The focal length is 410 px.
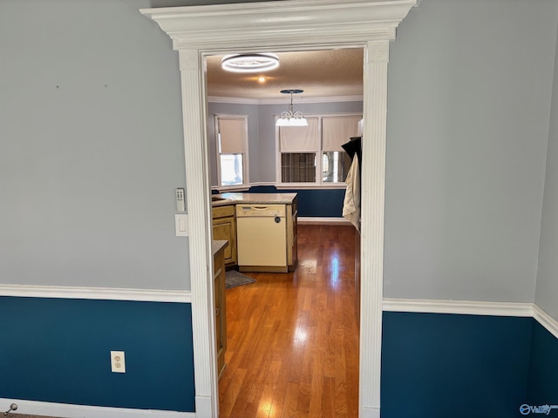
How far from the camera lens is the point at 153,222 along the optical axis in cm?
210

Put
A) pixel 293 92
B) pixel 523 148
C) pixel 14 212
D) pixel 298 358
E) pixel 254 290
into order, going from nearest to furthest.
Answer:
pixel 523 148 < pixel 14 212 < pixel 298 358 < pixel 254 290 < pixel 293 92

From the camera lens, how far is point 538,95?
5.74 ft

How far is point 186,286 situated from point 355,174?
156 centimetres

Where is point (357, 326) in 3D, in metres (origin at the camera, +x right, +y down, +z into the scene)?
(0.67, 1.01, 3.51)

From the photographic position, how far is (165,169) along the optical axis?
2043 mm

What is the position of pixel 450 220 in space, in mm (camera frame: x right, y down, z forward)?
(799, 55, 1897)

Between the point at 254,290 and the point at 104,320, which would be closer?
the point at 104,320

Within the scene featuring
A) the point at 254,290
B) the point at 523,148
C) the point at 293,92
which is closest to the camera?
the point at 523,148

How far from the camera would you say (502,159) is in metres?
1.82

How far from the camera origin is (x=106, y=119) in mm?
2055

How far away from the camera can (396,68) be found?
182 cm

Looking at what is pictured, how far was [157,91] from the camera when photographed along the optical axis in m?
1.99

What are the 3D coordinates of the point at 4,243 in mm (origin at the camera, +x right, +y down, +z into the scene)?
(-1515, 190, 2246)

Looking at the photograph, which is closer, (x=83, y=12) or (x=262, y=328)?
(x=83, y=12)

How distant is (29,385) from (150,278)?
1.02 meters

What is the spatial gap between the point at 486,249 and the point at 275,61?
10.9 ft

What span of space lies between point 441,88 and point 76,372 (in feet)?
7.92

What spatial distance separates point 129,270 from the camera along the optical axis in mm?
2168

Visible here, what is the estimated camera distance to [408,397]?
2.04 meters

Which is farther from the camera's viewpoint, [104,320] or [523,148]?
[104,320]

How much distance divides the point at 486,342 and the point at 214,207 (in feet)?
10.9

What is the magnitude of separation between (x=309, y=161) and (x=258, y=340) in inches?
213
